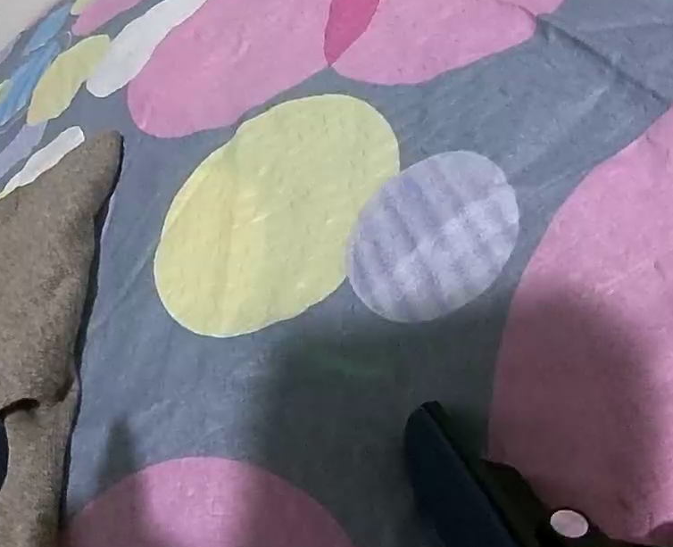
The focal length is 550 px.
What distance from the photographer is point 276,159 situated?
0.20 metres

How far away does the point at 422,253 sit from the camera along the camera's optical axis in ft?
0.46

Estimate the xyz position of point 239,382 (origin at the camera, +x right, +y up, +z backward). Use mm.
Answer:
(-25, -29, -144)

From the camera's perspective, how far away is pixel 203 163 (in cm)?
21.8

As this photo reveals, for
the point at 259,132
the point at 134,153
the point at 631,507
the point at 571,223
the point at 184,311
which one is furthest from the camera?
the point at 134,153

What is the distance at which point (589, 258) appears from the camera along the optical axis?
0.375 feet

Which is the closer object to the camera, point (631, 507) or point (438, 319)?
point (631, 507)

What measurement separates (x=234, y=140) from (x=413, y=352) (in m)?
0.13

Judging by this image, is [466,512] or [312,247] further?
[312,247]

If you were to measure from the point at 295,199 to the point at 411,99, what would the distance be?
5.2 centimetres

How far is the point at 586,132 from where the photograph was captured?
0.13 metres

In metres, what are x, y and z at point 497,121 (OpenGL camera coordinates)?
(0.048, 0.043, -0.151)

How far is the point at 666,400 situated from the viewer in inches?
3.54

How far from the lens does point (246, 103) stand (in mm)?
229

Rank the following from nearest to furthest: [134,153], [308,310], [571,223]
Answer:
[571,223] → [308,310] → [134,153]

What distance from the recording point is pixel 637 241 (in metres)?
0.11

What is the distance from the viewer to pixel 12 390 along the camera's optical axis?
0.17m

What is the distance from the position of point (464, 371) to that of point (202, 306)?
88mm

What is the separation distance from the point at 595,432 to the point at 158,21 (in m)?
0.38

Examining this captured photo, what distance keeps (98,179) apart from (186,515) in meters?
0.18

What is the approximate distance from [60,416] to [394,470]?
0.381 feet

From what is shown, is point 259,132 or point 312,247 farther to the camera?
point 259,132

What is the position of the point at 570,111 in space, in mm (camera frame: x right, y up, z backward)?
(67, 43, -139)
